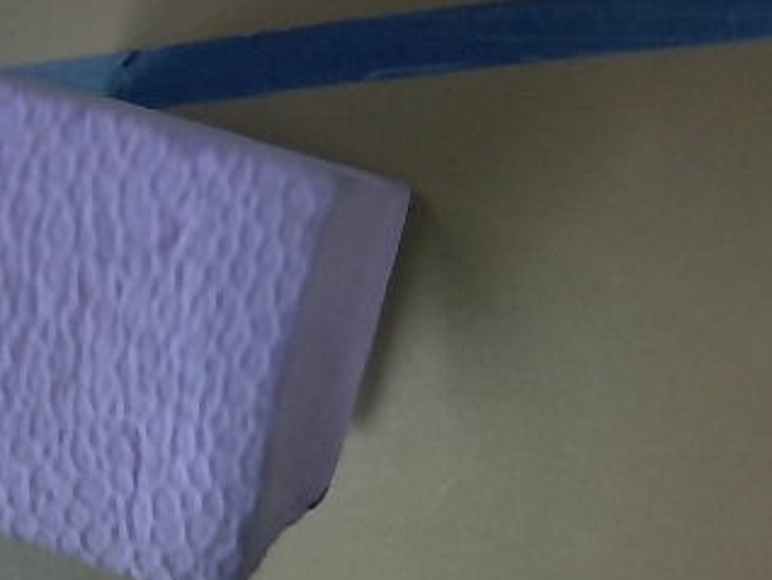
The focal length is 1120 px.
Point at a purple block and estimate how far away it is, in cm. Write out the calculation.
Position in the image: (144, 290)
Opposite edges: (51, 547), (174, 118)
Size in the image = √((174 − 51)² + (547 − 118)²) = 446 px
Physical size ≈ 6.6 cm
Depth = focal length × physical size ÷ size in the image = 1120 × 6.6 ÷ 446 = 16.6 cm
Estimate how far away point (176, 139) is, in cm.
14.9
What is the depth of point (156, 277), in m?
0.153
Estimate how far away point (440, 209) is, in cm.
19.4
